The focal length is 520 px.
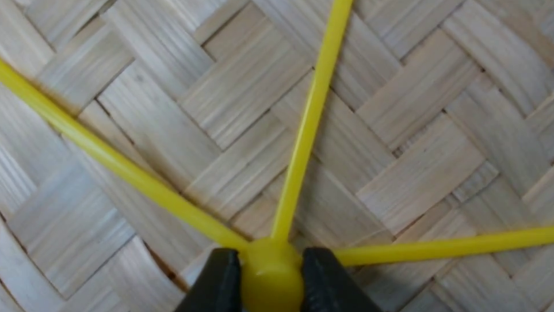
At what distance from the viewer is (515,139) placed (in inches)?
4.63

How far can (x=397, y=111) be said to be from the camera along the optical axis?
0.119 m

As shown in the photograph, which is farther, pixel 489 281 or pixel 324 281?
pixel 489 281

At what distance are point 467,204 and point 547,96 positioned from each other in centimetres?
2.9

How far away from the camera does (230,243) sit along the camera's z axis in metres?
0.121

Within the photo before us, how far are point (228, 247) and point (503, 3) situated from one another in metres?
0.082

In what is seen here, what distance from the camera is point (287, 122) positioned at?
0.119m

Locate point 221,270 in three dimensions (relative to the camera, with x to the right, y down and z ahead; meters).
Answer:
(-0.011, 0.022, 0.102)

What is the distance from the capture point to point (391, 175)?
4.71 inches

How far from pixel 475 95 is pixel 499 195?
2.3 cm

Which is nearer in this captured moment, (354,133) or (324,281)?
(324,281)

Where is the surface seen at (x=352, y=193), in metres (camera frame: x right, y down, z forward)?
(0.017, 0.009, 0.121)

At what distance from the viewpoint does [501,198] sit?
12.0cm

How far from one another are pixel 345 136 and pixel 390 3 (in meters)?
0.031

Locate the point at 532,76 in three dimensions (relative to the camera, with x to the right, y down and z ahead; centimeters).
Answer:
(5.6, -1.7, 11.7)

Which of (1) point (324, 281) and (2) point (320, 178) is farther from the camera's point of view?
(2) point (320, 178)

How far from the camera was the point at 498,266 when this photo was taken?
0.403ft

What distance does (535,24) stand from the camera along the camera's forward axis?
11.6cm

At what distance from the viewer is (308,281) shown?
10.3 centimetres

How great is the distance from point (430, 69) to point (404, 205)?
0.031 m
